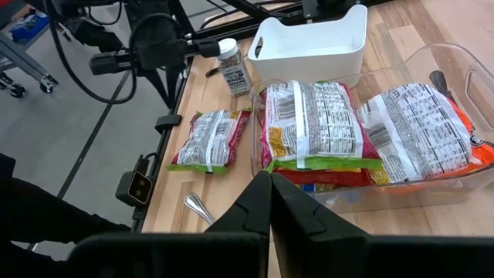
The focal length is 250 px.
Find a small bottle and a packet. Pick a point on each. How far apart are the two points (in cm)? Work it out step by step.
Small bottle: at (230, 59), depth ≈ 44.7 cm
Packet: at (206, 154), depth ≈ 39.1 cm
Offset across the image ≈ 17.1 cm
Depth offset = 44.7 − 39.1 = 5.6 cm
Distance = √(offset across the image² + depth offset²) = √(17.1² + 5.6²) = 18.0 cm
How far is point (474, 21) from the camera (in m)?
0.445
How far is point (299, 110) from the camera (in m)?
0.267
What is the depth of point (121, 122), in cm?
209.7
